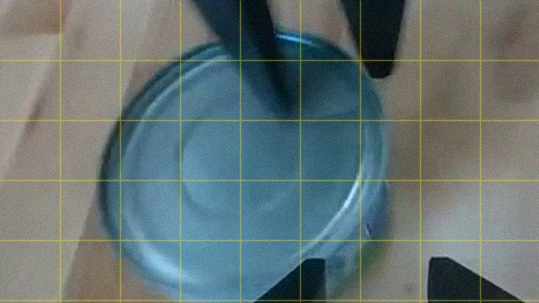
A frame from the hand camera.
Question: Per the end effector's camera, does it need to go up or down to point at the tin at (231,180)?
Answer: up

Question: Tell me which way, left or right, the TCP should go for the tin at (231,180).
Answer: left

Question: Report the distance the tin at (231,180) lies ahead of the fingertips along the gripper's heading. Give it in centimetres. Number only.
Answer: 3.5

